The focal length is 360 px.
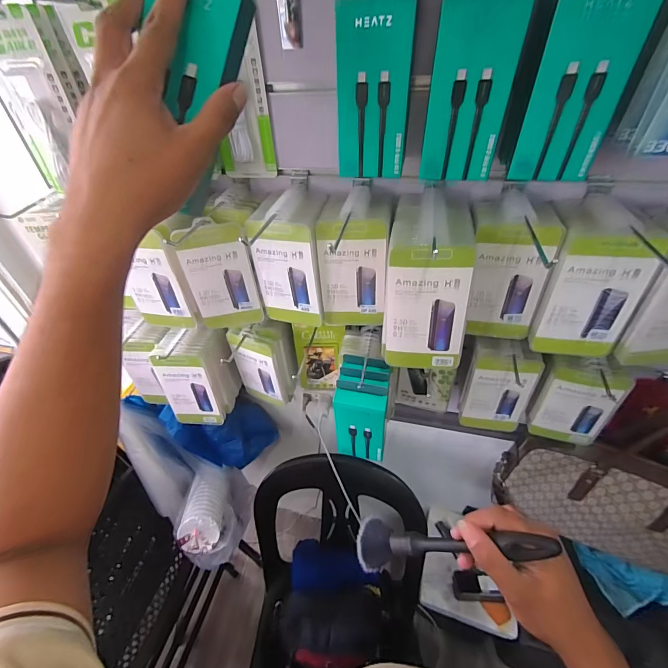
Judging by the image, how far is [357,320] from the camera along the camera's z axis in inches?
22.79

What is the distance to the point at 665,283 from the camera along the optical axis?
0.39m

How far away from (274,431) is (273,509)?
19.8cm

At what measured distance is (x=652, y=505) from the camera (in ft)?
2.21

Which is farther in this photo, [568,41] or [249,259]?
[249,259]

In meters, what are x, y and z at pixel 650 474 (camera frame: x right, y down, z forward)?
(0.528, 0.232, 0.649)

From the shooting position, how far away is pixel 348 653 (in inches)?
30.27

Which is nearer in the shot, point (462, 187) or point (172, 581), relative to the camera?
point (462, 187)

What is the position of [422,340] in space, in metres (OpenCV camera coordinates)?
(0.106, 0.005, 0.444)

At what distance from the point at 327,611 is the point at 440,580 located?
404mm

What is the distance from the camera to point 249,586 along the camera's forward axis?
4.132 feet

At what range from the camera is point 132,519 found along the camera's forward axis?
1069mm

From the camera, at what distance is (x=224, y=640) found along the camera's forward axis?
1166mm

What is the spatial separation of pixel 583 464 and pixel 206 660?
1.20m

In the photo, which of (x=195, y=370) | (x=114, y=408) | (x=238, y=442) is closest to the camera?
(x=114, y=408)

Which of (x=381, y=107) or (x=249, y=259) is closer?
(x=381, y=107)

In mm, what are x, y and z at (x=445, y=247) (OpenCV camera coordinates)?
(113, -91, 373)

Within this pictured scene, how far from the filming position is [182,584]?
104.4cm

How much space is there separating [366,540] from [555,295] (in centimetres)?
36.7

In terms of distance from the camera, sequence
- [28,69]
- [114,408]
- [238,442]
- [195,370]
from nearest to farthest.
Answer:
1. [114,408]
2. [28,69]
3. [195,370]
4. [238,442]

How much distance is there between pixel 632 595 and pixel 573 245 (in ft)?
2.86

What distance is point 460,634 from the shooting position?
1.18m

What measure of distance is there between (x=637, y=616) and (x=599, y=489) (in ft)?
1.08
